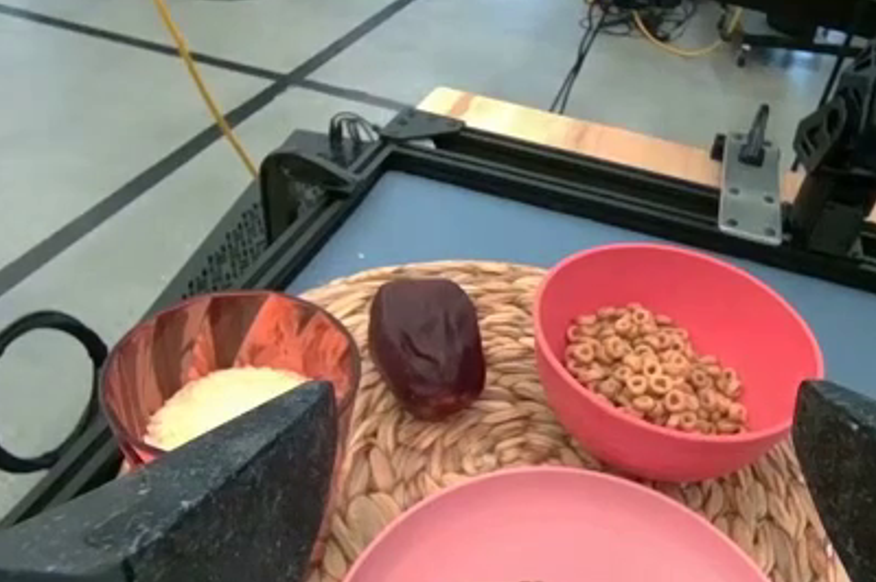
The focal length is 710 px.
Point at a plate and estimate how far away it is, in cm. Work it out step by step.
Pixel: (570, 530)
Opposite edges: (347, 576), (763, 576)
Apparent span = 763 - 347 = 416 px
True span ≈ 17.9 cm
Depth = focal length · true span / apparent span = 710 · 17.9 / 416 = 30.6 cm
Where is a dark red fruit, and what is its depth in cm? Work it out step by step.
Pixel: (423, 327)
Opposite edges: (425, 281), (425, 418)
Apparent span = 418 - 281 = 137 px
True span ≈ 7.4 cm
Depth = focal length · true span / apparent span = 710 · 7.4 / 137 = 38.4 cm
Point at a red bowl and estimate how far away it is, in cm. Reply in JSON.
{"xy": [739, 318], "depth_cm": 41.0}
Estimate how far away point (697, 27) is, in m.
3.56
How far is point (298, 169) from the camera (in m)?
0.55
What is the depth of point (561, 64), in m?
3.04
